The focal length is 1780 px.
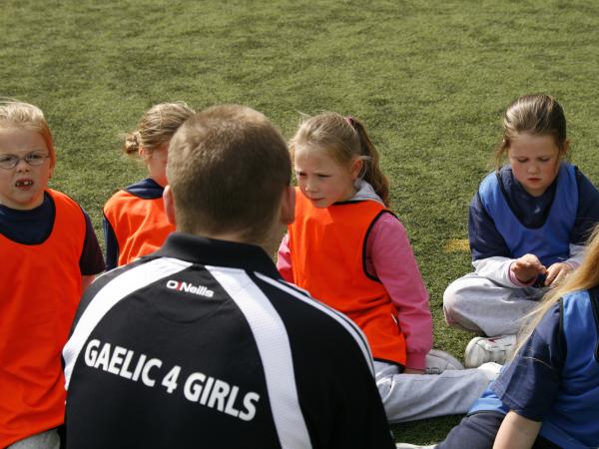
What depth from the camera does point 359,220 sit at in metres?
6.69

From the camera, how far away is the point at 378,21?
15977 millimetres

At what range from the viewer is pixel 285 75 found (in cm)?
1362

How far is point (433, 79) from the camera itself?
13234 millimetres

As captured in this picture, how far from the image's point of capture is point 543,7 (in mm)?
16312

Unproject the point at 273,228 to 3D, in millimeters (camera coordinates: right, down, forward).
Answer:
(-50, 8, 3340)

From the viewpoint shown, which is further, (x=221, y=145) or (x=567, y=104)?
(x=567, y=104)

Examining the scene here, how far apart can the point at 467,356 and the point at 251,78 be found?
6752 millimetres

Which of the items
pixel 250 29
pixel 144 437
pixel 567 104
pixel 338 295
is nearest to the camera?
pixel 144 437

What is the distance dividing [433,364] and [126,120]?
580cm

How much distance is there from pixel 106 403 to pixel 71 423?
0.48 ft

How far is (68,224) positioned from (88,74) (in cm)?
788

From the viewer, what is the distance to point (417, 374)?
6609 mm

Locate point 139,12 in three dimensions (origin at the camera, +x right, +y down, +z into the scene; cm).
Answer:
(-155, -205, 1717)

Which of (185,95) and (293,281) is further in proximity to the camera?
(185,95)

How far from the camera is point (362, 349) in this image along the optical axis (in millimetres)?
3168

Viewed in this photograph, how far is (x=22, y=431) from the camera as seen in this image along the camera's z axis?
19.1 feet

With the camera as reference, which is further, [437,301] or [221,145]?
[437,301]

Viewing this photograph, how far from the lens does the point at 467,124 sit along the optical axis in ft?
38.3

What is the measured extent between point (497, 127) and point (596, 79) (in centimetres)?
180

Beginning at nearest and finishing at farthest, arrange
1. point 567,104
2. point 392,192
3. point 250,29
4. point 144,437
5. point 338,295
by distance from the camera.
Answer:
point 144,437 → point 338,295 → point 392,192 → point 567,104 → point 250,29

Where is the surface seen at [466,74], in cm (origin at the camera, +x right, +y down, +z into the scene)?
(126, -113, 1337)

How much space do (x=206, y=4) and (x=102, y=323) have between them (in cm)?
1447
